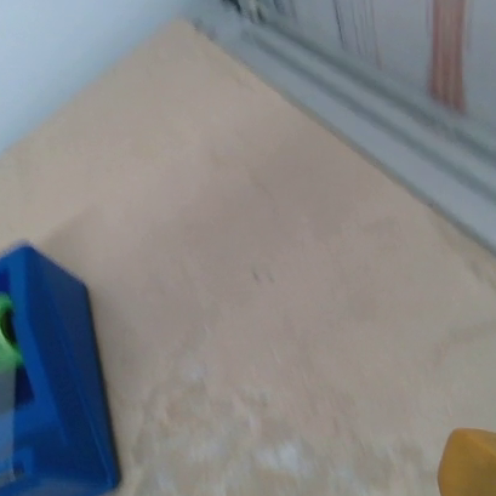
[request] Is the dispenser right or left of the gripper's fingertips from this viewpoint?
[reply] left
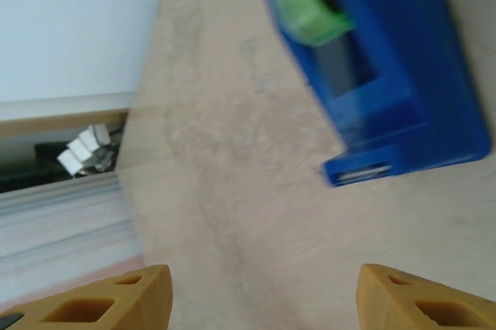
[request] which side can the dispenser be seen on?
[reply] right
